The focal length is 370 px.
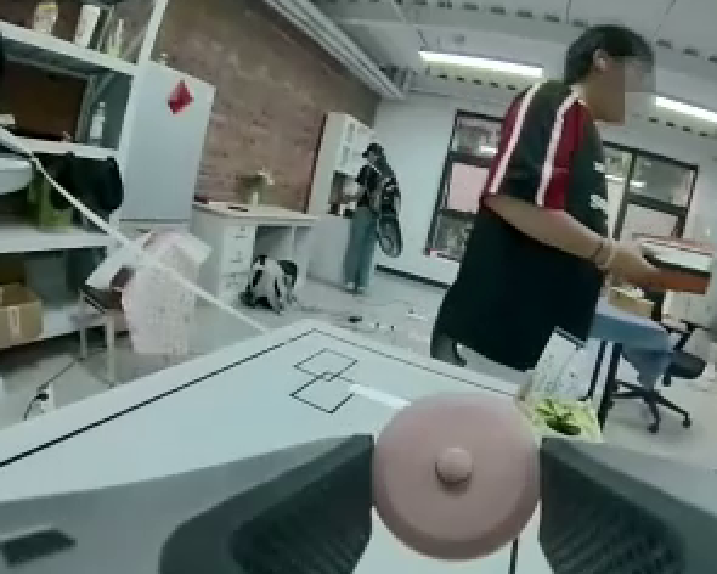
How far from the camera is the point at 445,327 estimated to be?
87.4 cm

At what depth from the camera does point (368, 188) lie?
3788 mm

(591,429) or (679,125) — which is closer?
(591,429)

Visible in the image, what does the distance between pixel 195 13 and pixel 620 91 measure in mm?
2921

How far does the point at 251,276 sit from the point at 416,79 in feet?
11.746

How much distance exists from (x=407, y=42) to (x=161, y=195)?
10.401ft

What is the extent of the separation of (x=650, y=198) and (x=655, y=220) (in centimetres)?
30.4

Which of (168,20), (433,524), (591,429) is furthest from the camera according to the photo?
(168,20)

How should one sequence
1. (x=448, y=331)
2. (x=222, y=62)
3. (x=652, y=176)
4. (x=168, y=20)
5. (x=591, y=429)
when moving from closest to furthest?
(x=591, y=429)
(x=448, y=331)
(x=168, y=20)
(x=222, y=62)
(x=652, y=176)

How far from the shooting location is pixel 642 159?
3566 millimetres

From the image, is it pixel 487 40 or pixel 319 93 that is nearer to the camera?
pixel 487 40

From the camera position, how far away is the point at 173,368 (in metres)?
0.511

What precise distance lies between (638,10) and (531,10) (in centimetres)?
88.0

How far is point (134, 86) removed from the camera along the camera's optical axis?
163.8 cm

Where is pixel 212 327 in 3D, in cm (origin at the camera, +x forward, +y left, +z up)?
(257.5, 101.1, -27.9)

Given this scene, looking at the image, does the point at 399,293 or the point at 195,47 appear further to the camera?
the point at 399,293

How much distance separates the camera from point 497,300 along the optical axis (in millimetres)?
763

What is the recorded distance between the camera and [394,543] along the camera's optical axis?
0.982 ft

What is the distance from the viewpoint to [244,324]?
2.716 m

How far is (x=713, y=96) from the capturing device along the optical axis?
85.51 inches

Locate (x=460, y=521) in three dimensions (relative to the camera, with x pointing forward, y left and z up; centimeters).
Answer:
(9.0, -2.5, -6.5)

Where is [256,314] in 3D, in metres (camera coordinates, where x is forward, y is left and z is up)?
(2.955, 0.804, -0.222)

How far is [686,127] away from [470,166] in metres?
2.915
